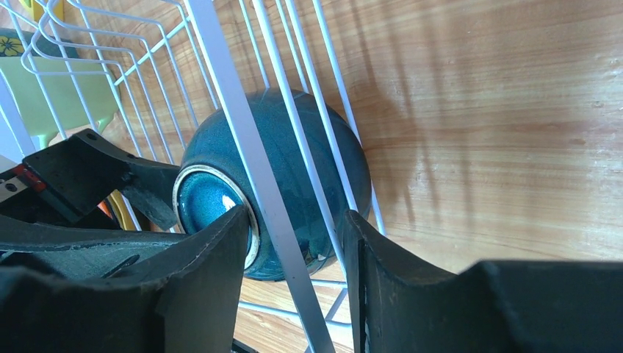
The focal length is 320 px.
Distance from the claw tips to the blue mug at (213, 185) is estimated at 4.3 cm.
The arm's lateral step to align the jaws with the dish rack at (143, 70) is 17.1 cm to the left.
The gripper's remaining advance to be level with the dish rack is 21.8 cm.
